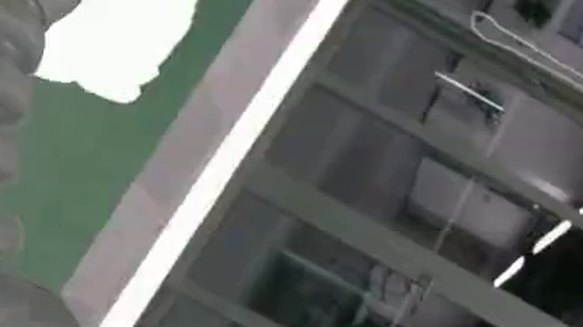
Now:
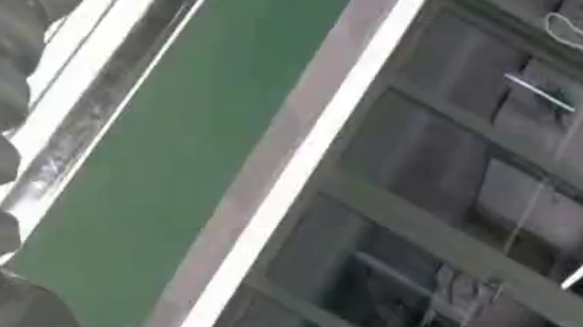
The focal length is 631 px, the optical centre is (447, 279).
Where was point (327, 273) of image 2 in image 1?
[255, 274]
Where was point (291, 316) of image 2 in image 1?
[216, 317]
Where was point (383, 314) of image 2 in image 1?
[314, 314]
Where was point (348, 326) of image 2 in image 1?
[277, 326]
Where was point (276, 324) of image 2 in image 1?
out of view
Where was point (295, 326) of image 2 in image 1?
out of view
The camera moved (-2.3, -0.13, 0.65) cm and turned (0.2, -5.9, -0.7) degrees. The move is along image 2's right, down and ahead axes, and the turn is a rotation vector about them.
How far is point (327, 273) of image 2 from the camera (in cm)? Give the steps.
Same point in image 1: (255, 274)
Lens distortion: small
Corrected for the turn = (255, 274) rotated by (-0.2, 5.9, 0.7) degrees = (324, 274)
Shift in x = 324 − 327 = -3 px, too small to triangulate
Estimated depth ≈ 347.3 cm
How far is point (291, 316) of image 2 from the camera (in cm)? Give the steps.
Same point in image 1: (216, 317)
Lens distortion: small
Corrected for the turn = (216, 317) rotated by (-0.2, 5.9, 0.7) degrees = (287, 316)
Shift in x = 287 − 291 = -4 px, too small to triangulate
Estimated depth ≈ 342.6 cm
